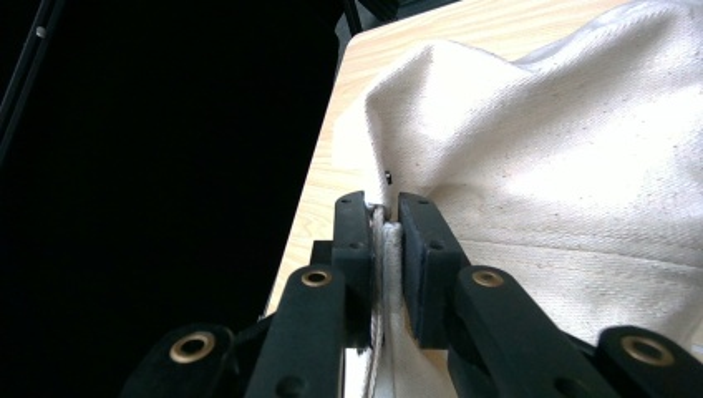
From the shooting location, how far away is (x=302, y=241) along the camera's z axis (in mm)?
590

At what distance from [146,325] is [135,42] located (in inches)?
30.55

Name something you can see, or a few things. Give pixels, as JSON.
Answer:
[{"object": "cap", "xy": [581, 191]}]

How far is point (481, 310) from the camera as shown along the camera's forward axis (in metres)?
0.063

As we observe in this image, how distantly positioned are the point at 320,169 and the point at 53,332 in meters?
0.812

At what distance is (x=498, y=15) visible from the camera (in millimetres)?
423

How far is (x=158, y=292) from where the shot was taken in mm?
1015

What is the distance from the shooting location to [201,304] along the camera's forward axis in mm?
1099

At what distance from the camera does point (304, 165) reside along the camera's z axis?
1353 mm

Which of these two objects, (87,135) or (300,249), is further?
(87,135)

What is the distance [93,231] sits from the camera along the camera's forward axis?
2.978ft

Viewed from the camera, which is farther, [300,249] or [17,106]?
[17,106]

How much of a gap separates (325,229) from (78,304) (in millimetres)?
758

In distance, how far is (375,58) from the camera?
570 millimetres

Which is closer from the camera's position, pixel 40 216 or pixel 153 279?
pixel 40 216

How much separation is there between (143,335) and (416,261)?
1.146 metres

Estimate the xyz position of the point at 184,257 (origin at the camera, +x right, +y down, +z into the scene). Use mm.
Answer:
(-489, 171, 1061)

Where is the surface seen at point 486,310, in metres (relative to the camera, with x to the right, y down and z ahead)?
(0.024, 0.019, 0.062)
